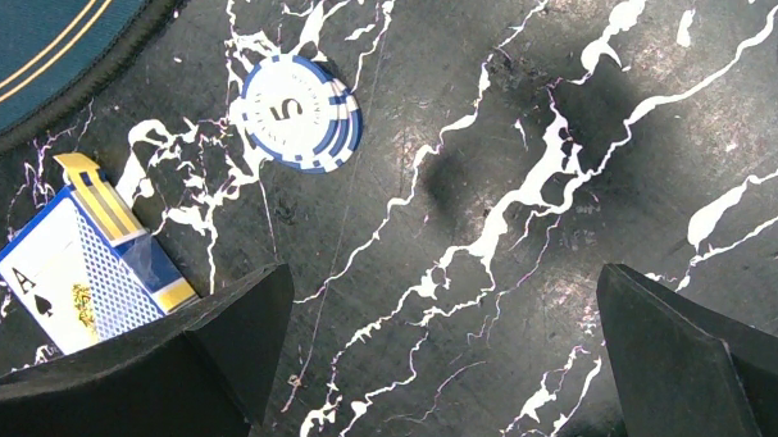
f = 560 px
[INFO] side offset from the fingertips to the card pack: 15.3 cm left
[INFO] fingers to the card pack forward along the gripper's axis: 5.3 cm
[INFO] the blue-and-white chip camera range: 20.8 cm
[INFO] the blue-and-white chip offset from gripper (L/R): 5.5 cm left
